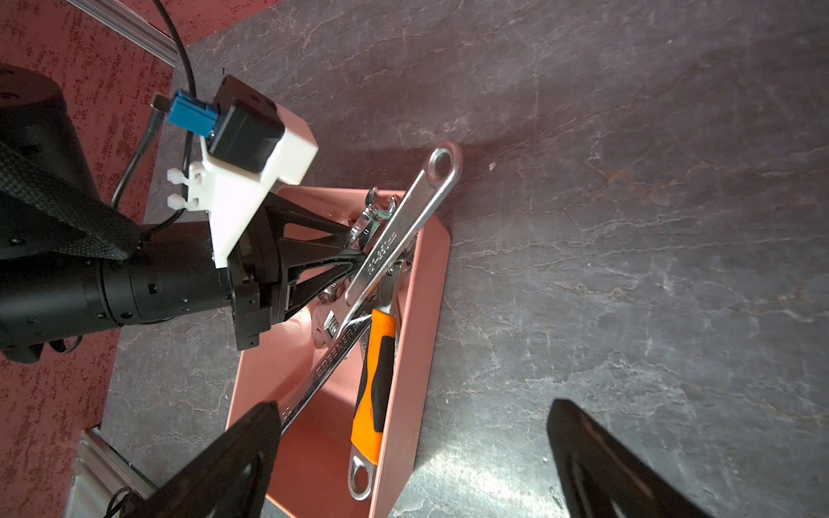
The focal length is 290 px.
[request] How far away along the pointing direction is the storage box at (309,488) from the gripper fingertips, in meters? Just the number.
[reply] 0.07
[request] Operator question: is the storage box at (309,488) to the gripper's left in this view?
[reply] Yes
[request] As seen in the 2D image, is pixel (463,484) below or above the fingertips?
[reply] Below
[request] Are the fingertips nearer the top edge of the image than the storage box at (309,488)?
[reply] Yes
